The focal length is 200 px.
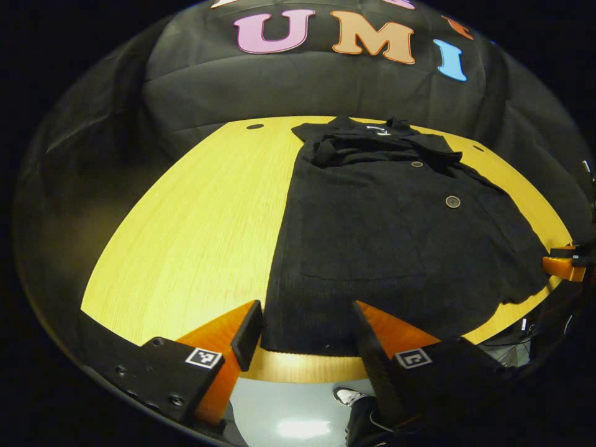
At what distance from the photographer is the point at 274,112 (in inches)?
25.03

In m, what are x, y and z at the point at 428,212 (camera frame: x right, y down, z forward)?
(0.157, -0.016, 0.200)

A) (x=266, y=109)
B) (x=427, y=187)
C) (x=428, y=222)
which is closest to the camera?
(x=428, y=222)

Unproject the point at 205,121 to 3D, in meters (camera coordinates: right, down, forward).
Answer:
(-0.384, -0.470, 0.636)

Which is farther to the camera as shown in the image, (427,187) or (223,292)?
(427,187)

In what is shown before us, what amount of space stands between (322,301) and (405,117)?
84.5cm

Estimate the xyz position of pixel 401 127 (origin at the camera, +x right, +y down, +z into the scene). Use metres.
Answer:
(0.277, -0.299, 0.420)

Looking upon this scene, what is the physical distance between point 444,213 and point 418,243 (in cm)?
7.6

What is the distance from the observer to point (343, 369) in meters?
0.095

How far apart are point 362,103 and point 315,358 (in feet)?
2.711

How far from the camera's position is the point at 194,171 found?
316mm

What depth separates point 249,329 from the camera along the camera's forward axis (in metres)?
0.101

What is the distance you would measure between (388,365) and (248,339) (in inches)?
3.17

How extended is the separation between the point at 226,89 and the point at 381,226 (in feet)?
2.521

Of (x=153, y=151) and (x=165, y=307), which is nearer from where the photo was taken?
(x=165, y=307)

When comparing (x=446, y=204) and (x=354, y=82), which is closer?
(x=446, y=204)

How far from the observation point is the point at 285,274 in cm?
15.4

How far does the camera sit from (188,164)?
0.344 m

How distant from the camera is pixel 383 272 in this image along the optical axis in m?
0.150

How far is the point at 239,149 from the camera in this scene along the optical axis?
1.242ft

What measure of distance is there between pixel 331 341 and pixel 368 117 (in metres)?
0.815

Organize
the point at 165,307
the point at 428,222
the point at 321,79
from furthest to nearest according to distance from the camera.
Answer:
the point at 321,79, the point at 428,222, the point at 165,307

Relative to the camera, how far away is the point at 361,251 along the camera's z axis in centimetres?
16.8
